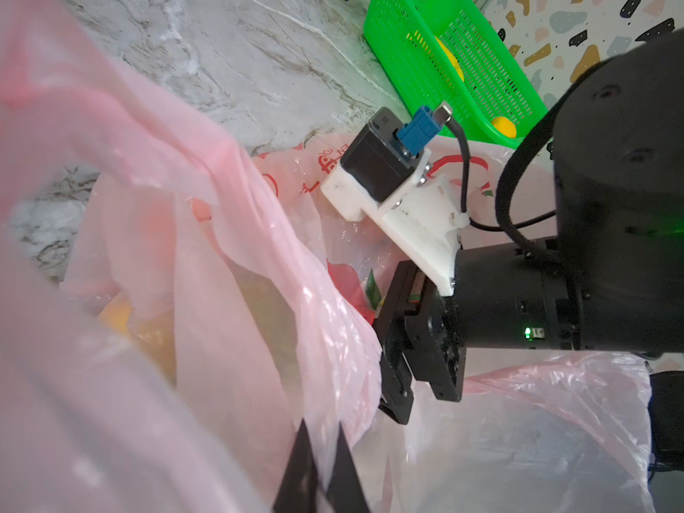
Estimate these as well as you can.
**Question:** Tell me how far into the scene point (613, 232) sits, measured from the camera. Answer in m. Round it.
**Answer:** 0.10 m

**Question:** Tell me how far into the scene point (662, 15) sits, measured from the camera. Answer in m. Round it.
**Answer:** 0.52 m

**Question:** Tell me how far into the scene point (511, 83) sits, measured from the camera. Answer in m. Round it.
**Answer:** 0.57 m

